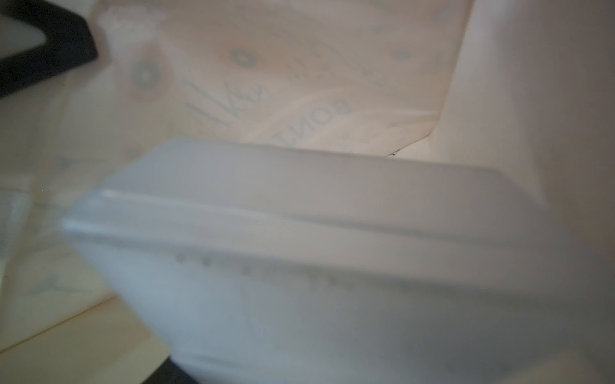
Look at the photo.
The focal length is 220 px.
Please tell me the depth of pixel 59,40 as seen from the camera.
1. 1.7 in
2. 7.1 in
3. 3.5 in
3
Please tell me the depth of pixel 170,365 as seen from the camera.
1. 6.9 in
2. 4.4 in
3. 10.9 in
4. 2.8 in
4
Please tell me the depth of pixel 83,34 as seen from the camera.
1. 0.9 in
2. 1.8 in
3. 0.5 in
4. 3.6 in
4
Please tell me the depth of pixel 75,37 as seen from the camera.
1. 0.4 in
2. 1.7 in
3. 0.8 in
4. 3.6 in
4
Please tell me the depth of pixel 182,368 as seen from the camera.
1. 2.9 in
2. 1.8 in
1
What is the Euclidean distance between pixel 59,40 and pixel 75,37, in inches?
0.2 in
